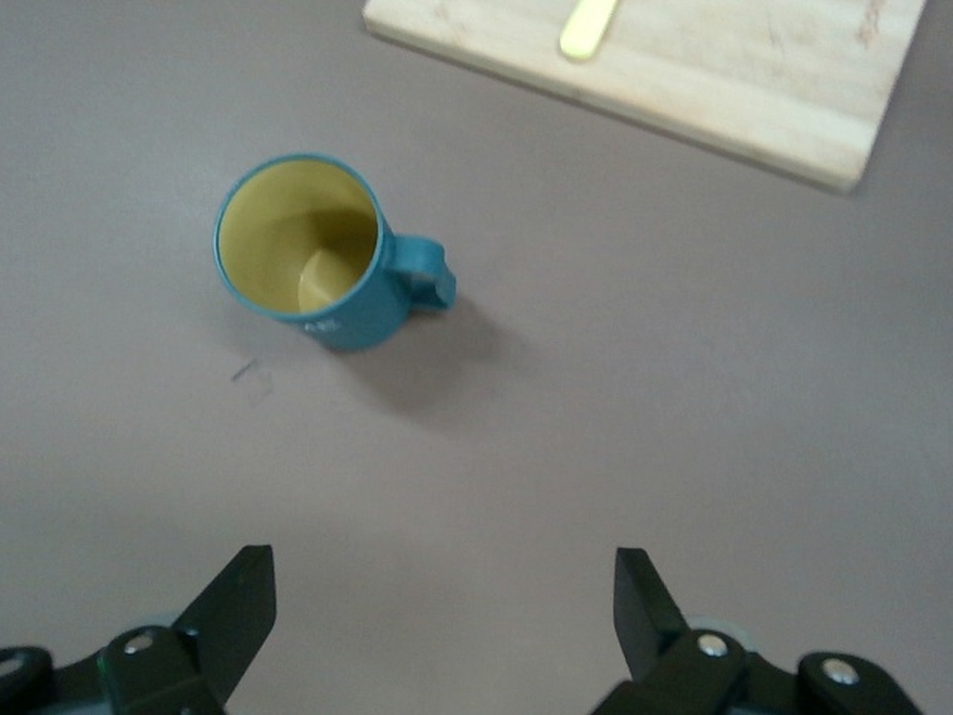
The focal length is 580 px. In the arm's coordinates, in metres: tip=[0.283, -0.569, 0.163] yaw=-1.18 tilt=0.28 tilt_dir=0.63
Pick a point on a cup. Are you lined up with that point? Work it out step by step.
Cup: pixel (308, 253)
Spot straight below the gripper: (486, 527)
Error right in the image ≈ -0.107 m
Error up in the image ≈ 0.167 m
Image right, in the arm's axes = (cos(yaw), sin(yaw)) = (cos(-1.18), sin(-1.18)) = (0.381, -0.925)
Image up, in the arm's axes = (-sin(yaw), cos(yaw)) = (0.925, 0.381)
Move = error right × image right + error up × image up = -0.107 × (0.381, -0.925) + 0.167 × (0.925, 0.381) = (0.114, 0.163) m
Goal = tip + move = (0.283, -0.569) + (0.114, 0.163) = (0.397, -0.406) m
Distance to move = √(0.114² + 0.163²) = 0.199 m
Lined up (within 0.02 m)? 0.199 ≥ 0.02, so no
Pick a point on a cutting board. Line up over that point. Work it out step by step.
Cutting board: pixel (776, 82)
Spot straight below the gripper: (486, 527)
Error right in the image ≈ 0.183 m
Error up in the image ≈ 0.261 m
Image right, in the arm's axes = (cos(yaw), sin(yaw)) = (cos(-1.18), sin(-1.18)) = (0.381, -0.925)
Image up, in the arm's axes = (-sin(yaw), cos(yaw)) = (0.925, 0.381)
Move = error right × image right + error up × image up = 0.183 × (0.381, -0.925) + 0.261 × (0.925, 0.381) = (0.311, -0.070) m
Goal = tip + move = (0.283, -0.569) + (0.311, -0.070) = (0.594, -0.639) m
Distance to move = √(0.311² + (-0.070)²) = 0.319 m
Already lined up (within 0.02 m)? 0.319 ≥ 0.02, so no
